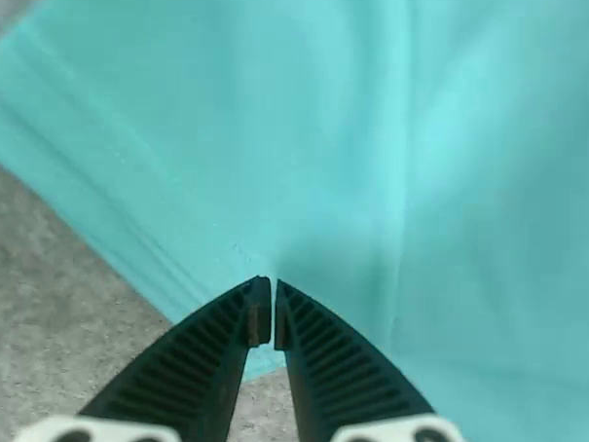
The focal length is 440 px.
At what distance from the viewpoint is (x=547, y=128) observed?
0.379 ft

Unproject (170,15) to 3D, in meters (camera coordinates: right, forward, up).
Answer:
(-0.030, 0.106, 0.049)

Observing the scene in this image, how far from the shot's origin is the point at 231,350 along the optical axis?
0.100m

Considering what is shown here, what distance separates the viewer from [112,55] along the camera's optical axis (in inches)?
4.40

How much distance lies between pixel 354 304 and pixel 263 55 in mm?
81

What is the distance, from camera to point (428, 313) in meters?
0.144

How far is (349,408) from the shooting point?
0.274ft

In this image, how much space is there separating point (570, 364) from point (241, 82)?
146 millimetres

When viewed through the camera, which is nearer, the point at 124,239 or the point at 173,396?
the point at 173,396

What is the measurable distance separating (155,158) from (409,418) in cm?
9.3

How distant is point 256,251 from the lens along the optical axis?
13.5 cm

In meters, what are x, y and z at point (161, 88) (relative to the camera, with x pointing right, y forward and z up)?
(-0.035, 0.115, 0.035)

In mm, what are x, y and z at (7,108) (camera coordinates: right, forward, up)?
(-77, 119, 30)

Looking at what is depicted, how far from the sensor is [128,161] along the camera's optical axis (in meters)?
0.126

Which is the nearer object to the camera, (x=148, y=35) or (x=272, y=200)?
(x=148, y=35)

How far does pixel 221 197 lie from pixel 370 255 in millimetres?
49

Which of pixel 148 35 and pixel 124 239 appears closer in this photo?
pixel 148 35

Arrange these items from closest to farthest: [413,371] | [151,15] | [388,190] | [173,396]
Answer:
[173,396] → [151,15] → [388,190] → [413,371]

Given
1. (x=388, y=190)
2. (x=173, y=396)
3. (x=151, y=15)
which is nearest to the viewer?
(x=173, y=396)

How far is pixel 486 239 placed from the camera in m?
0.134

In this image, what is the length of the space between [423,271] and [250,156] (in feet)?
0.211

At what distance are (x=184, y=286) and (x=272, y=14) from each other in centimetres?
8.8

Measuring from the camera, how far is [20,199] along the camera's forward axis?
0.132m
